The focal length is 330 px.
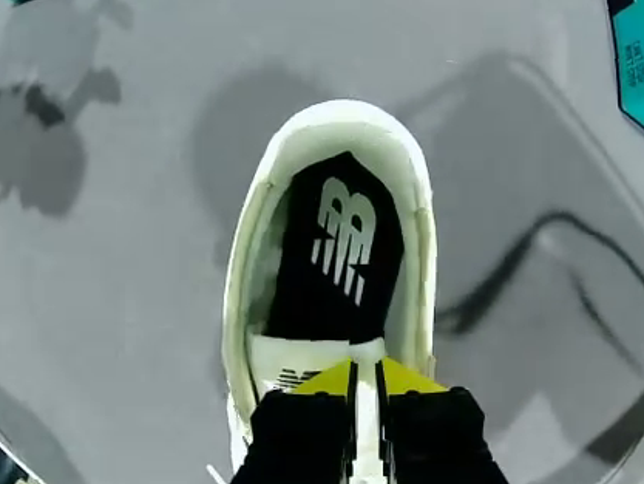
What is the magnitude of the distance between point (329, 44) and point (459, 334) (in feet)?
0.71

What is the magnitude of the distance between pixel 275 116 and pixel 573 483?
1.529 ft

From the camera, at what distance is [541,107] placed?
191 mm

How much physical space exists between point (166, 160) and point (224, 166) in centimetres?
4.5

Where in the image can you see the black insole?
(348, 249)

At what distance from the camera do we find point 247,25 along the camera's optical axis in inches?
7.71

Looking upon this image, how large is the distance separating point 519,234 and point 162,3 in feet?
1.10

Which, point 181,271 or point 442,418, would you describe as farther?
point 181,271

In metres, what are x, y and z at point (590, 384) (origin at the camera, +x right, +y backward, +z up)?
(0.238, -0.201, -0.132)

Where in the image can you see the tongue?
[297,356]

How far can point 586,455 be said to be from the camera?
205 mm

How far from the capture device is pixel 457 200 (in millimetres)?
198

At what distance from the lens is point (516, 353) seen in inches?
7.93

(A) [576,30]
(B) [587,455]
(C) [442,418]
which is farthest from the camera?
(B) [587,455]

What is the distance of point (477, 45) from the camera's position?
0.19 meters

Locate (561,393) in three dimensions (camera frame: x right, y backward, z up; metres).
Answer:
(0.200, -0.202, -0.132)

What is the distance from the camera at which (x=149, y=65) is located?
0.654ft

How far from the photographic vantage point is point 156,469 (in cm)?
21.5

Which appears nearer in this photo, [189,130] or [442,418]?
[442,418]
